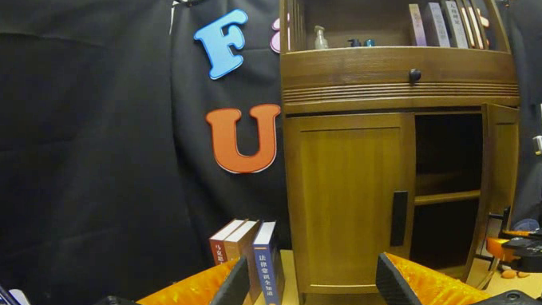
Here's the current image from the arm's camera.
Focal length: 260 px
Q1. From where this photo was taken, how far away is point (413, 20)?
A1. Point (413, 20) sits about 583 mm away.

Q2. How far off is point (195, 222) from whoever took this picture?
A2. Looks like 1089 mm.

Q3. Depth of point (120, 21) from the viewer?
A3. 732 mm or so.

